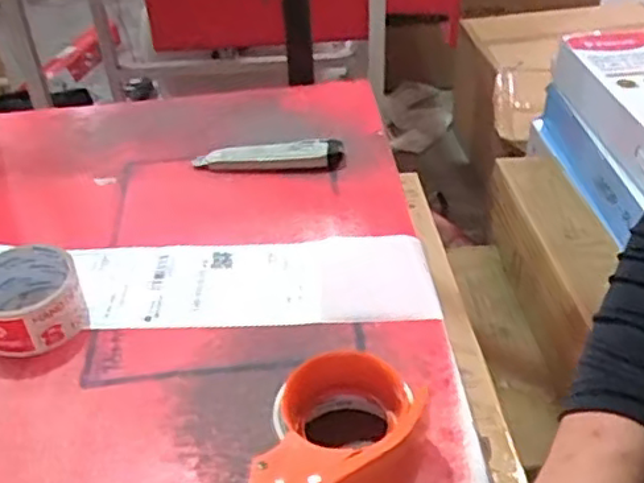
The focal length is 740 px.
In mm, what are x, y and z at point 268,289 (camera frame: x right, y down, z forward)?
(-46, 41, 635)

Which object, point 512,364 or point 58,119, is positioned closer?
point 58,119

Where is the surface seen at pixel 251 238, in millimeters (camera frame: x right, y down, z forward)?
(-67, -3, 704)

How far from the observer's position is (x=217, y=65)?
1.927 metres

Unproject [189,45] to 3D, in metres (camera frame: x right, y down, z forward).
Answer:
(-0.271, -0.400, 1.513)

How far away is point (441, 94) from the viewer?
8.415 feet

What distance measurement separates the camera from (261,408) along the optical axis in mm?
538

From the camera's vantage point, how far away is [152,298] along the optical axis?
630mm

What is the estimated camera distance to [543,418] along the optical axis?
95.8cm

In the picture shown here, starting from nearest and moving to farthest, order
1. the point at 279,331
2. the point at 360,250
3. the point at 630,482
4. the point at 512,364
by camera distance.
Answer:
1. the point at 630,482
2. the point at 279,331
3. the point at 360,250
4. the point at 512,364

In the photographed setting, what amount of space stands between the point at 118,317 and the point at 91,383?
0.227 ft

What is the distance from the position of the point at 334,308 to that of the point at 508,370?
1.685ft

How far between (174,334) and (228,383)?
0.073 meters

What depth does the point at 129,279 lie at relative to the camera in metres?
0.645

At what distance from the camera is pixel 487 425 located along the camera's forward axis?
89.3 centimetres

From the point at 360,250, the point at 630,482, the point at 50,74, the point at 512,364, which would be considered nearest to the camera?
the point at 630,482

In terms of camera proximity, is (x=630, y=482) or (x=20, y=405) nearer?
(x=630, y=482)

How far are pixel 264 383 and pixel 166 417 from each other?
2.95 inches

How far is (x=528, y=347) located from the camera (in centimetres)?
106.9

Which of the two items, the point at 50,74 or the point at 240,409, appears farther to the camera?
the point at 50,74

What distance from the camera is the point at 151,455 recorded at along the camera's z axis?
511 millimetres

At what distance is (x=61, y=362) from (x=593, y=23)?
7.564 ft

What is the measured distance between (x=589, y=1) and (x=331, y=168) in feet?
6.608
